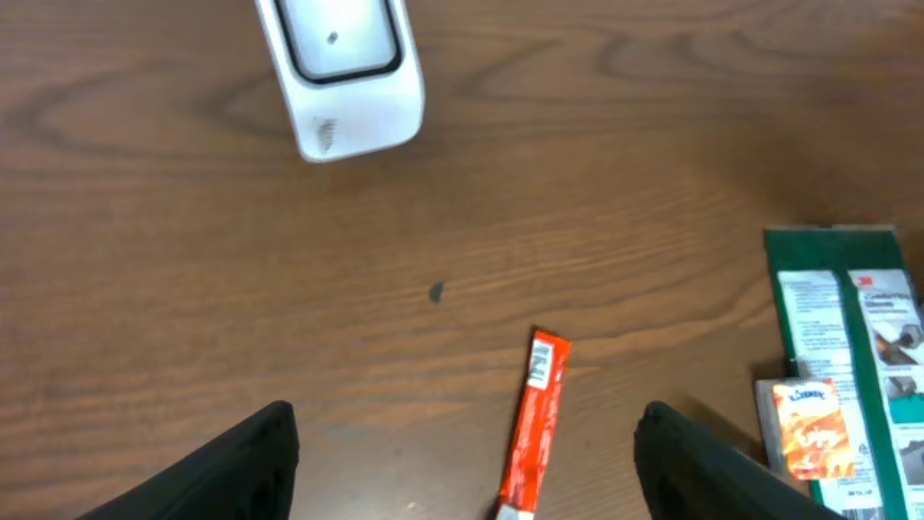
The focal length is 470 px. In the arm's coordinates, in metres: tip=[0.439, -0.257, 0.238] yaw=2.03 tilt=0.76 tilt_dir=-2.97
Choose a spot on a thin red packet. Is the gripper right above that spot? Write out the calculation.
Thin red packet: pixel (550, 351)
Where the gripper would land: (372, 398)
Error right in the image ≈ 0.127 m
Error up in the image ≈ 0.033 m
Image right, in the arm's axes = (cos(yaw), sin(yaw)) = (cos(2.03), sin(2.03)) = (-0.443, 0.896)
Image up, in the arm's axes = (-sin(yaw), cos(yaw)) = (-0.896, -0.443)
Move = error right · image right + error up · image up = 0.127 · (-0.443, 0.896) + 0.033 · (-0.896, -0.443) = (-0.086, 0.099) m
New position = tip + move = (0.439, -0.257) + (-0.086, 0.099) = (0.353, -0.158) m
Length of the move = √((-0.086)² + 0.099²) = 0.131 m
Lined up (within 0.02 m)? 0.131 ≥ 0.02, so no
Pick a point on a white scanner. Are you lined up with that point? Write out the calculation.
White scanner: pixel (341, 41)
Where the gripper would land: (372, 398)
Error right in the image ≈ -0.038 m
Error up in the image ≈ 0.219 m
Image right, in the arm's axes = (cos(yaw), sin(yaw)) = (cos(2.03), sin(2.03)) = (-0.443, 0.896)
Image up, in the arm's axes = (-sin(yaw), cos(yaw)) = (-0.896, -0.443)
Move = error right · image right + error up · image up = -0.038 · (-0.443, 0.896) + 0.219 · (-0.896, -0.443) = (-0.179, -0.131) m
New position = tip + move = (0.439, -0.257) + (-0.179, -0.131) = (0.260, -0.388) m
Length of the move = √((-0.179)² + (-0.131)²) = 0.222 m
Lined up (within 0.02 m)? 0.222 ≥ 0.02, so no
